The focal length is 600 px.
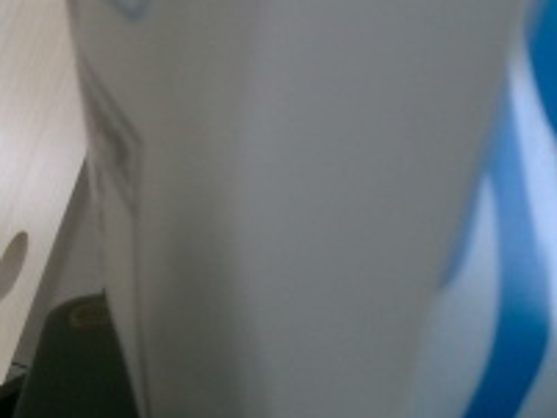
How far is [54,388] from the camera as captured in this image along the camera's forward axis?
0.07 m

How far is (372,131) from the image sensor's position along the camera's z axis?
1.80 inches

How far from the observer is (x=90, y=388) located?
6.6 cm

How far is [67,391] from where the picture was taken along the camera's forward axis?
2.57 inches

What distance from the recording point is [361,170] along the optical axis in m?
0.05

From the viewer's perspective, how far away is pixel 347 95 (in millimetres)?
45

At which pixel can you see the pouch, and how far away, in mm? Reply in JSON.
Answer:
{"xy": [345, 164], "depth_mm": 46}

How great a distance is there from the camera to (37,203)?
1.356 feet

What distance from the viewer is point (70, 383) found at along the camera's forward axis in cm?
6.6
